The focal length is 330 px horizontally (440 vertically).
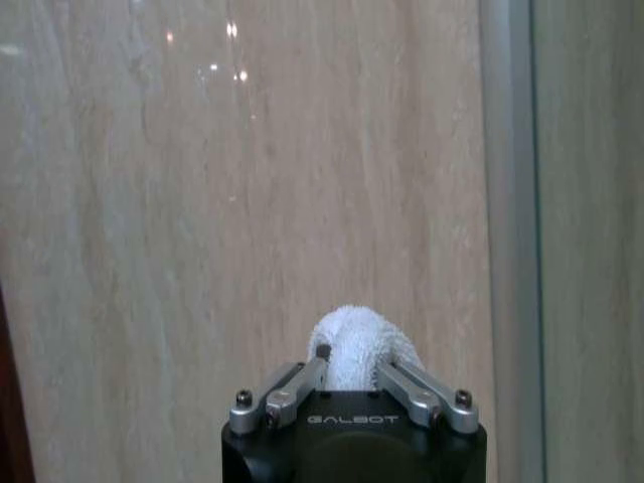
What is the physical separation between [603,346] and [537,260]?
14.6cm

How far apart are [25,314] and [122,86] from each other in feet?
0.615

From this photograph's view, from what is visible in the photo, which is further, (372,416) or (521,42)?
(521,42)

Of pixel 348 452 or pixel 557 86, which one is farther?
pixel 557 86

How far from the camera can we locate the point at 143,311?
12.80 inches

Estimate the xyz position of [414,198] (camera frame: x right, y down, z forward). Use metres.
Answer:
(0.092, -0.039, 0.345)

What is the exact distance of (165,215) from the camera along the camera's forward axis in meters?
0.321

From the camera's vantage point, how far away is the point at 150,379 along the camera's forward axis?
330 millimetres

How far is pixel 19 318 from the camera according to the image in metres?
0.313

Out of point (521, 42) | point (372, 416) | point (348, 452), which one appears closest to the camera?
point (348, 452)

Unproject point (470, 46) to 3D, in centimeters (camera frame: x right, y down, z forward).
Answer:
(14.9, -15.6, 33.9)

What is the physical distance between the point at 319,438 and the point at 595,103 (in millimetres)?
416

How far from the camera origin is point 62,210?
0.311 meters

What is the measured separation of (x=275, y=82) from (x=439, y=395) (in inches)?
10.55

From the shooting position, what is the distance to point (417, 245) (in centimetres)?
34.8

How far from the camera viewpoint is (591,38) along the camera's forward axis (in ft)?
1.153

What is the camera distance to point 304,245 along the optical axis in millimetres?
337

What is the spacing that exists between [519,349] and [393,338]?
0.227m

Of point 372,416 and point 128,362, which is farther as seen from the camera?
point 128,362

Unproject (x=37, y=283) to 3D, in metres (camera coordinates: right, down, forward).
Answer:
(-0.274, 0.025, 0.313)

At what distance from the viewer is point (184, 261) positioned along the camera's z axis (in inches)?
12.83

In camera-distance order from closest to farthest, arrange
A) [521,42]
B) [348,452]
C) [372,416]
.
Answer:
[348,452] → [372,416] → [521,42]

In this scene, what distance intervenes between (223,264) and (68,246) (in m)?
0.145
